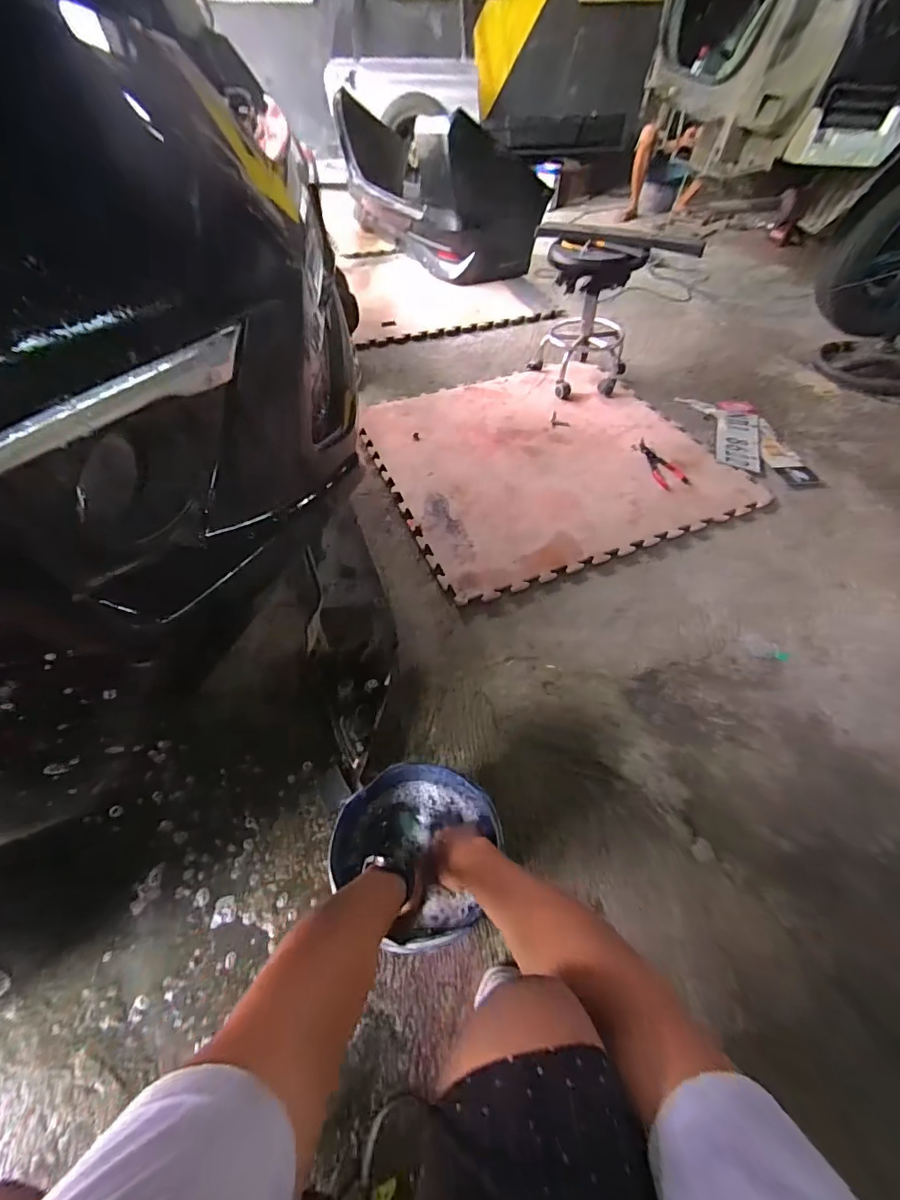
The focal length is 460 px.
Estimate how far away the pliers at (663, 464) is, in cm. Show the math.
Edges: (641, 437), (689, 485)
Physical size parallel to the image plane ≈ 21.7 cm
Size in the image = √((689 − 641)² + (485 − 437)²) = 68 px
Depth = focal length × physical size / size in the image = 460 × 21.7 / 68 = 146.8 cm
